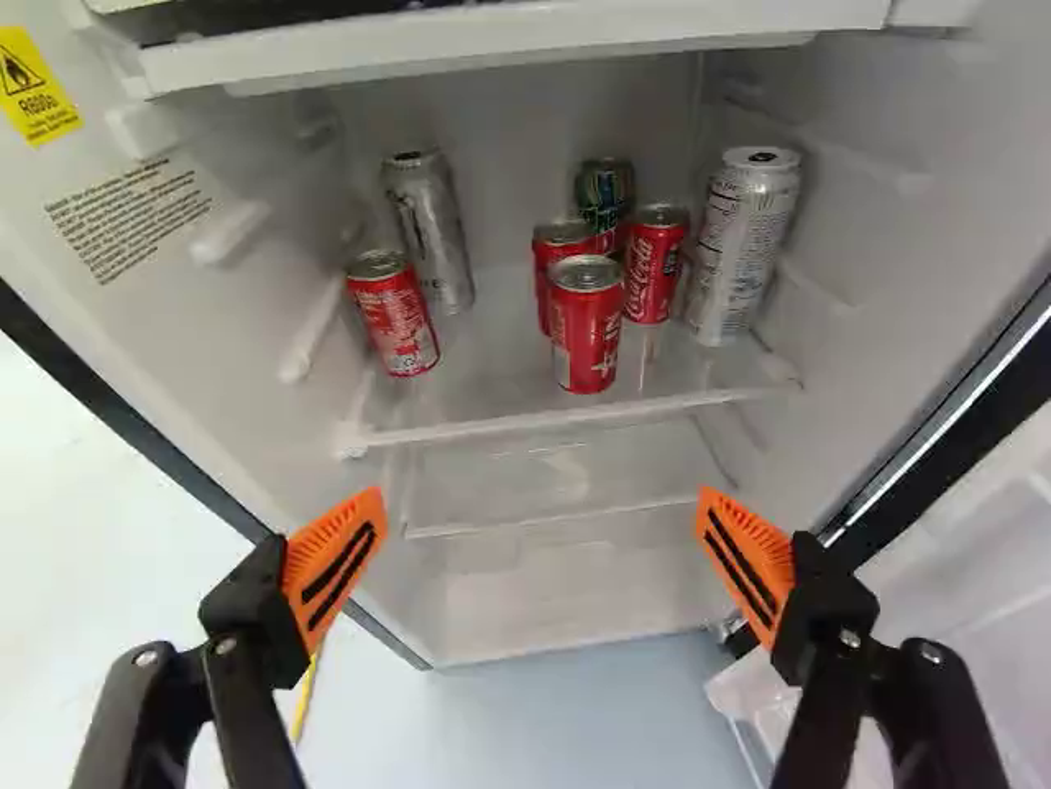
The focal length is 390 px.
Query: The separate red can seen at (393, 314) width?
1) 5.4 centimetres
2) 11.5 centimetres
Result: 1
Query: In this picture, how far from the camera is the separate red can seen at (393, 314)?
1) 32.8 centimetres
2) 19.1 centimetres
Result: 1
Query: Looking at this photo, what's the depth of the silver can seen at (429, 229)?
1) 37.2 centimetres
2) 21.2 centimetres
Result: 1
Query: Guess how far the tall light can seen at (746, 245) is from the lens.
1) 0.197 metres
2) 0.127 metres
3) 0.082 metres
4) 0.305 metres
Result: 4
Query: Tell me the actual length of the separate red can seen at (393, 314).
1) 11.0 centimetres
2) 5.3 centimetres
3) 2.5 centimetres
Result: 1
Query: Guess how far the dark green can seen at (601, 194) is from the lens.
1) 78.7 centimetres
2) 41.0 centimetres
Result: 2
